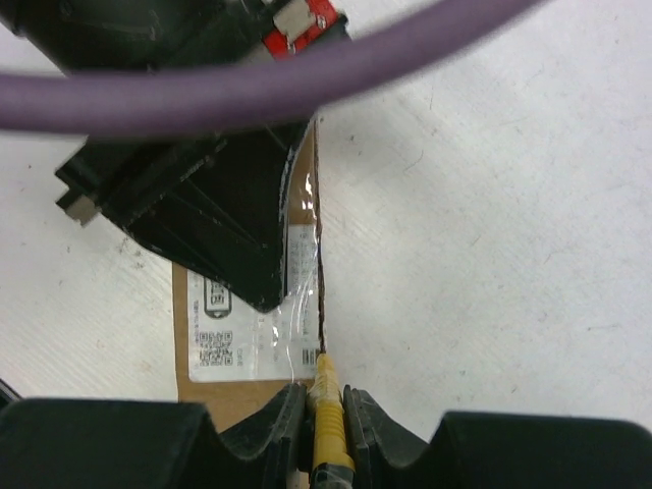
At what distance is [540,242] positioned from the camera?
10.61 inches

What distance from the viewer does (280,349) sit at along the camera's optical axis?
0.640ft

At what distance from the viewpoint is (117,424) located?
4.0 centimetres

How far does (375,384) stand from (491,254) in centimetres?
11.7

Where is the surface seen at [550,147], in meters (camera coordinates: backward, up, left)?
(-0.266, 0.064, -0.152)

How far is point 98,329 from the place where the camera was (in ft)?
0.85

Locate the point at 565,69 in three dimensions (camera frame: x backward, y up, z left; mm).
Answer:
(-264, 116, -161)

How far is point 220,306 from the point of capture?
0.19 meters

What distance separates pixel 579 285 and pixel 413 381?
0.13 meters

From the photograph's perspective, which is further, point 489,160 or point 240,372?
point 489,160

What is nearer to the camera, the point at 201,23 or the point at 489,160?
the point at 201,23

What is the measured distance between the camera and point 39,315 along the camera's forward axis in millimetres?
257

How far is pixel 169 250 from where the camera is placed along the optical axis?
5.93 inches

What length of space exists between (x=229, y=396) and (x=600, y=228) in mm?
261

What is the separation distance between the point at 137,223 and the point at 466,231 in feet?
0.67

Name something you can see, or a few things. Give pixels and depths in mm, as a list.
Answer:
- yellow utility knife (328, 418): 106 mm

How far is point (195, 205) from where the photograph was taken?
0.475ft

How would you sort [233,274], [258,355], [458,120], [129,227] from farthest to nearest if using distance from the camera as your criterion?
[458,120]
[258,355]
[233,274]
[129,227]
